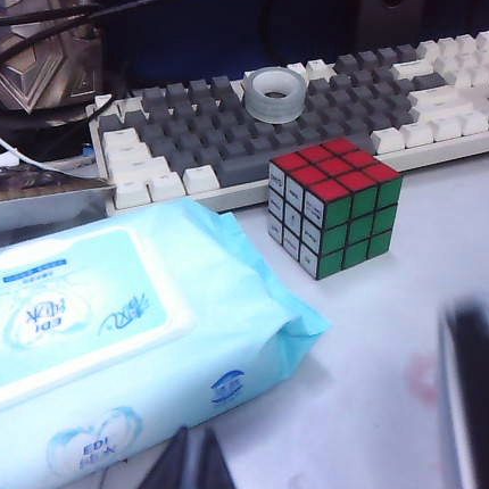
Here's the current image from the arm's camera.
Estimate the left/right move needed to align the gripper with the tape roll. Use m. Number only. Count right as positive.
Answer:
+0.028
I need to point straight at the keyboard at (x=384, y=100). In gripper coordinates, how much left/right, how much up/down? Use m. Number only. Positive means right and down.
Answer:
[+0.117, +0.033]
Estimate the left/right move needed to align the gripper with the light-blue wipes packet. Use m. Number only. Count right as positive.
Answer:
-0.063
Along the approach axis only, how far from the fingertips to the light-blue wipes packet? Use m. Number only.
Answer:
0.094
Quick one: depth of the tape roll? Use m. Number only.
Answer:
0.413
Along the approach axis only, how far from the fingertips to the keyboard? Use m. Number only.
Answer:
0.348
